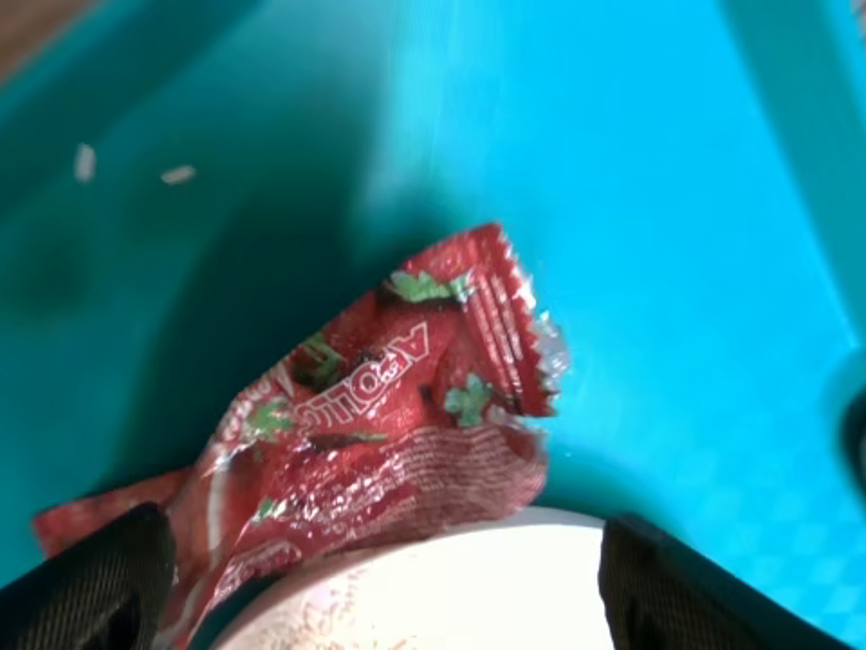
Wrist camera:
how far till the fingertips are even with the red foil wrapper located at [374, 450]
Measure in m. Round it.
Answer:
0.02 m
